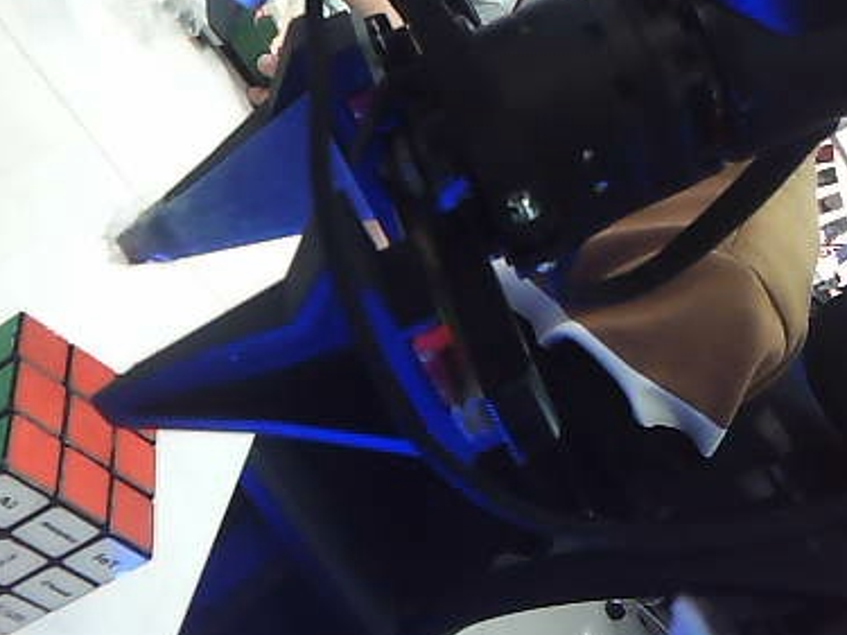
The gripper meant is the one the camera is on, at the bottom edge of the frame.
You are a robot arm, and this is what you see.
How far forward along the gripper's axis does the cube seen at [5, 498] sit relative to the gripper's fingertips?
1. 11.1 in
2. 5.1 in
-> 2.
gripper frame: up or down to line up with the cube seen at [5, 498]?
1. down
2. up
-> 1.
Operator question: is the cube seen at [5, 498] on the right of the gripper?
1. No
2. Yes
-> 1.
